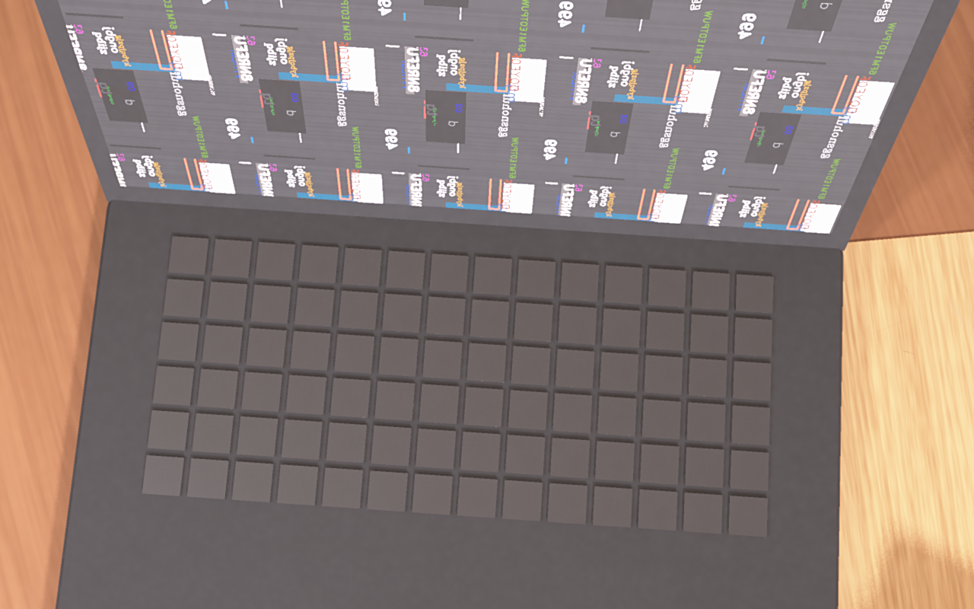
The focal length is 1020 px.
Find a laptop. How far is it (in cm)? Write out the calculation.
Pixel: (472, 297)
Endpoints: (94, 304), (842, 304)
Apparent size = 842 − 94 = 748 px
Physical size ≈ 32.5 cm
Depth = focal length × physical size ÷ apparent size = 1020 × 32.5 ÷ 748 = 44.3 cm
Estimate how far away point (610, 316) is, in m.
0.44
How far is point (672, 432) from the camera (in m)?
0.43
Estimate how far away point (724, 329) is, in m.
0.44
